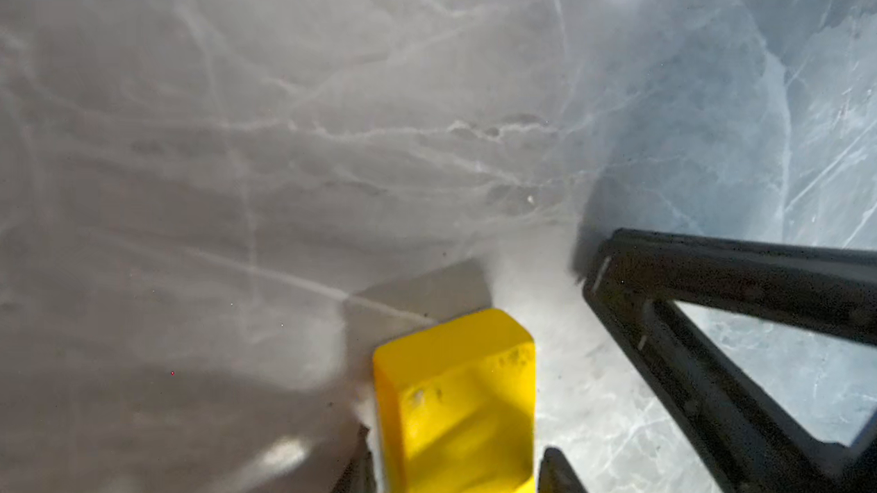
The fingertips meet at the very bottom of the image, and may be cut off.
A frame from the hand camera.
does the gripper's pointing line pass within 1 cm of the yellow block at <455, 375>
Yes or no?
=> No
